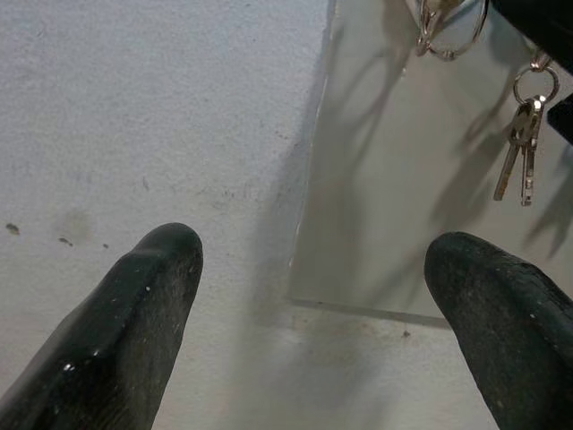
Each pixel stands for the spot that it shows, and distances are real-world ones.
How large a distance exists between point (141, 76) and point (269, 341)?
18.4cm

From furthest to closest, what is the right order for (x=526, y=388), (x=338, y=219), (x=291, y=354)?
(x=291, y=354) → (x=338, y=219) → (x=526, y=388)

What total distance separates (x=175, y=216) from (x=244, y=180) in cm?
4.9

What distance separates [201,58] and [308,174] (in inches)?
3.30

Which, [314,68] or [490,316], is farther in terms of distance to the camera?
[314,68]

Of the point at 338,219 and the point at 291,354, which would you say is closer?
the point at 338,219

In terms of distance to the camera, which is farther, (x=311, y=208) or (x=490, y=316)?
(x=311, y=208)

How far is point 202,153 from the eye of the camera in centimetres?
20.7

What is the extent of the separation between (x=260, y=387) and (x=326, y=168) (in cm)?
16.8

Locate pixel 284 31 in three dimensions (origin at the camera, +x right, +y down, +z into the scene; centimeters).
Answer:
(-0.4, -9.4, 18.5)

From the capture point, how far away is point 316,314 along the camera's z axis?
0.24 m

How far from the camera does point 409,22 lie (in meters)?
0.18

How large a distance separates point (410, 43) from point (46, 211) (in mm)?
229

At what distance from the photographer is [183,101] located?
0.20 metres

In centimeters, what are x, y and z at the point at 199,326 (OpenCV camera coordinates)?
(-6.4, 7.6, 24.7)

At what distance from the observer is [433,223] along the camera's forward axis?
0.710ft

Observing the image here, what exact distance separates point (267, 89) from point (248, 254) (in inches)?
3.90

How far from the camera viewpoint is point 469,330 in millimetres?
83

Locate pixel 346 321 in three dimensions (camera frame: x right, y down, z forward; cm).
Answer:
(3.6, 7.1, 24.5)

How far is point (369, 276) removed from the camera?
0.23m

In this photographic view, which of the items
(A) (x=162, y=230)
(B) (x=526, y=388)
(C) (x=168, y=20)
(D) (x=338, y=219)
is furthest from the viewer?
(D) (x=338, y=219)

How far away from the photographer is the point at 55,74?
0.19m

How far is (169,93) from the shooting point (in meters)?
0.20
